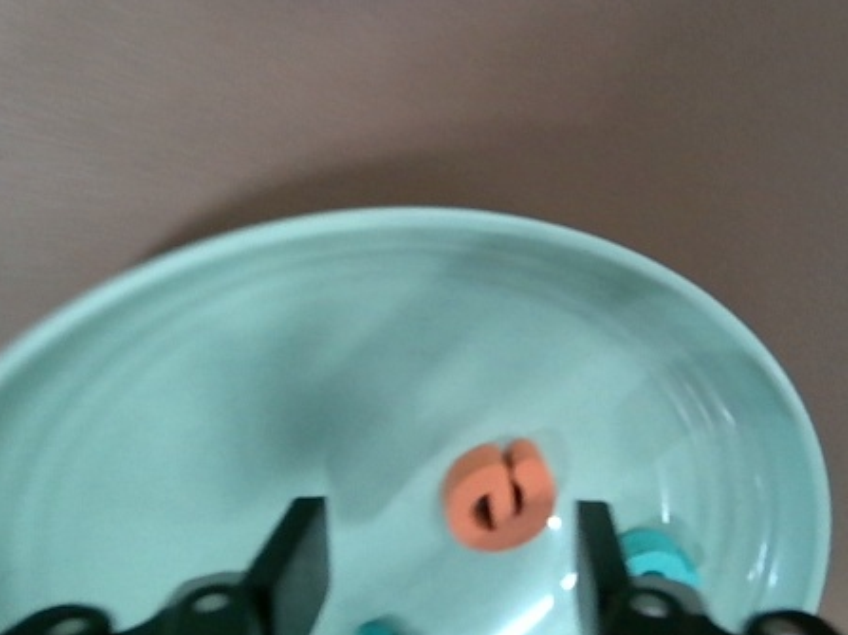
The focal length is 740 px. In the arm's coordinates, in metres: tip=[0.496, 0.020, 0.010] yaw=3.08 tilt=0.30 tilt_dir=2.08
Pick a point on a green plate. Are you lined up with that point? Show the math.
Green plate: at (177, 383)
Spot straight below the gripper: (454, 532)
Error right in the image ≈ -0.053 m
Error up in the image ≈ 0.043 m
Image right, in the arm's axes = (cos(yaw), sin(yaw)) = (cos(3.08), sin(3.08)) = (-0.998, 0.062)
Image up, in the arm's axes = (-sin(yaw), cos(yaw)) = (-0.062, -0.998)
Move = error right * image right + error up * image up = -0.053 * (-0.998, 0.062) + 0.043 * (-0.062, -0.998) = (0.050, -0.046) m
New position = tip + move = (0.496, 0.020) + (0.050, -0.046) = (0.546, -0.026) m
Distance to move = sqrt(0.050^2 + (-0.046)^2) = 0.068 m
Lined up (within 0.02 m)? 0.068 >= 0.02, so no
